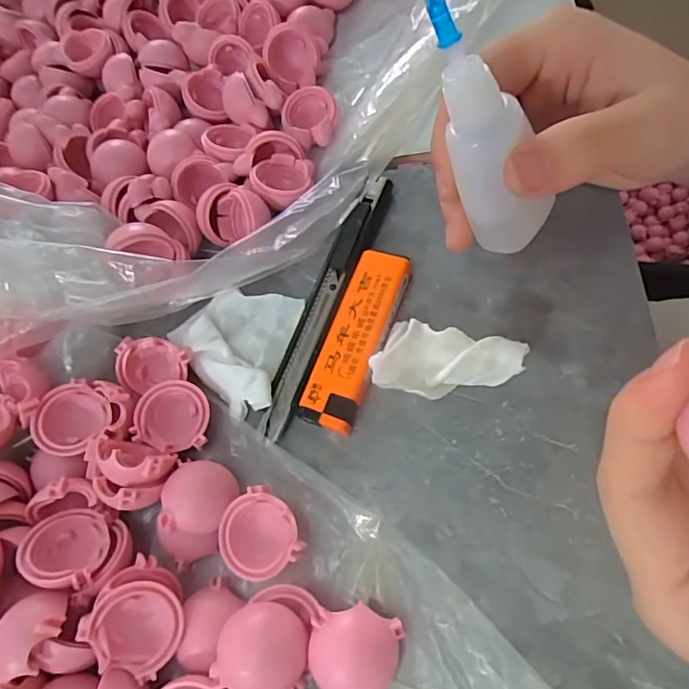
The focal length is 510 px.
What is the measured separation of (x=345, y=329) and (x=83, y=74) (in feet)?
0.775

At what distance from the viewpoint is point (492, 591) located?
17.8 cm

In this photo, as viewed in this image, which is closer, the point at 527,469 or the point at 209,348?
the point at 527,469

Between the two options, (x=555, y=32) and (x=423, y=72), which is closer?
(x=555, y=32)

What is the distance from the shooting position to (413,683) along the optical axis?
6.67 inches

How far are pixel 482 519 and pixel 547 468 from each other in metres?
0.031

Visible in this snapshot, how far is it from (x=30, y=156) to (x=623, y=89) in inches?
11.32

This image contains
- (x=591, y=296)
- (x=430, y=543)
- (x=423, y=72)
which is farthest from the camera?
(x=423, y=72)

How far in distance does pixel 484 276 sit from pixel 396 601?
0.136m

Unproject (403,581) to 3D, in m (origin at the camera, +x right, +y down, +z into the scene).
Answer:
(0.021, 0.085, 0.184)

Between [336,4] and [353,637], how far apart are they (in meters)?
0.323

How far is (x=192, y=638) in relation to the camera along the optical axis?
0.181 meters

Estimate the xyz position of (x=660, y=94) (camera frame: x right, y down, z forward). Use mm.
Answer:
(104, -82, 165)

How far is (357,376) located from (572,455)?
0.283 feet

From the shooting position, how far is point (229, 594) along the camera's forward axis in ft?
0.625

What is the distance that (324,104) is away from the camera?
26.4cm

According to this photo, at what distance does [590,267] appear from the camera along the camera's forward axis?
8.38 inches

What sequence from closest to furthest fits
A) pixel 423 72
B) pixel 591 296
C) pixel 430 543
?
pixel 430 543 → pixel 591 296 → pixel 423 72

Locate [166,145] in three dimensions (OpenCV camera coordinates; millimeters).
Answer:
(-92, -102, 264)

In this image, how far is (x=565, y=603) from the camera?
17.3 centimetres

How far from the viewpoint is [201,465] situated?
0.207m

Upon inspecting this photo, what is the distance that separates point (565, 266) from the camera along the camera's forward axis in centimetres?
21.6

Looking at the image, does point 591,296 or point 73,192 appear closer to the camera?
point 591,296
